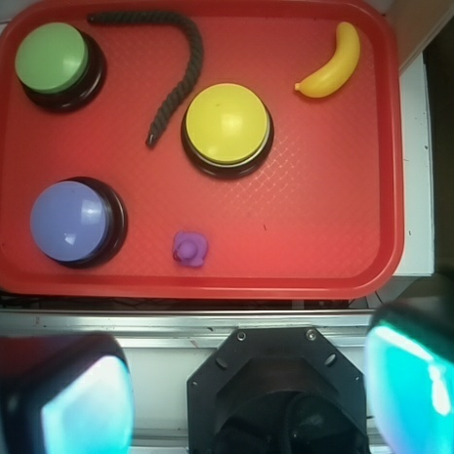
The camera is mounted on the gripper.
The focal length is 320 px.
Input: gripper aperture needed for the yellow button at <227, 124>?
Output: 2.9 inches
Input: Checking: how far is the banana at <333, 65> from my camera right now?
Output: 12.3 inches
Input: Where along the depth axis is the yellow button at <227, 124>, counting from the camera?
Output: 11.1 inches
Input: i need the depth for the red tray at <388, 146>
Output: 12.6 inches
